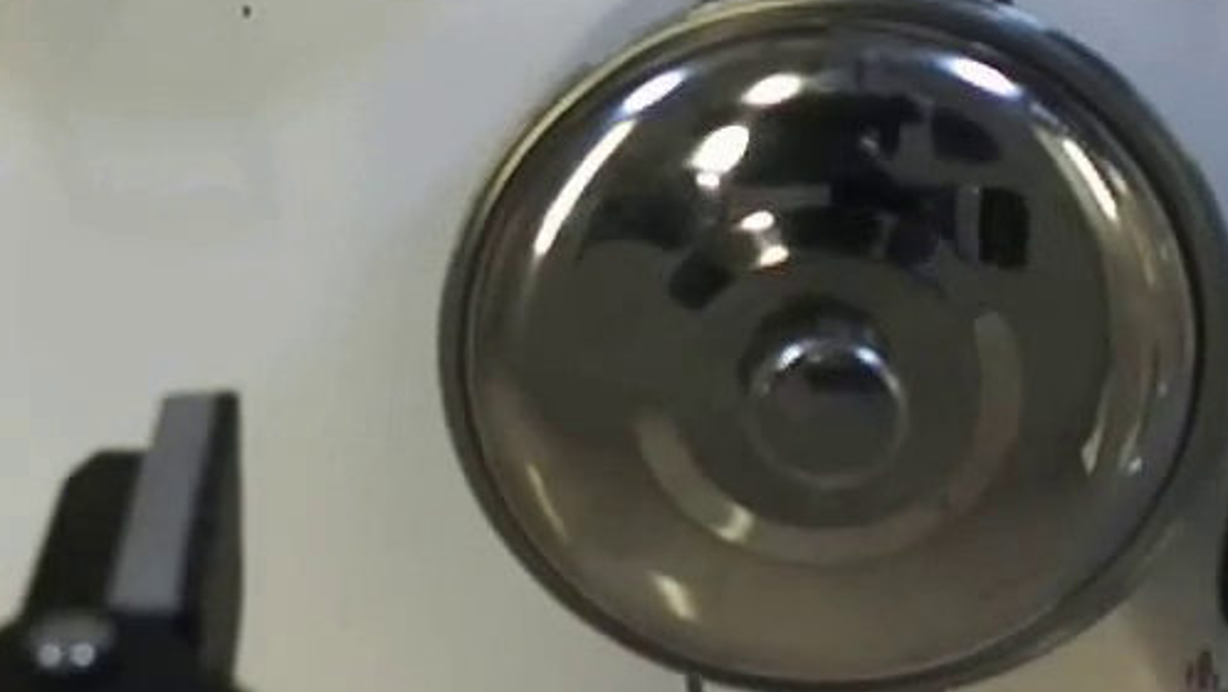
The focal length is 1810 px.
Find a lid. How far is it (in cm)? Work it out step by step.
Location: (831, 354)
Edge pixels: (509, 156), (1158, 509)
Apparent size = √((1158 - 509)² + (509 - 156)²) = 739 px
Physical size ≈ 9.7 cm
Depth = focal length × physical size / apparent size = 1810 × 9.7 / 739 = 23.8 cm
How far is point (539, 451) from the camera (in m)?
0.24
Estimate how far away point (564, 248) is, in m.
0.24
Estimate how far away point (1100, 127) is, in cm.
22.9
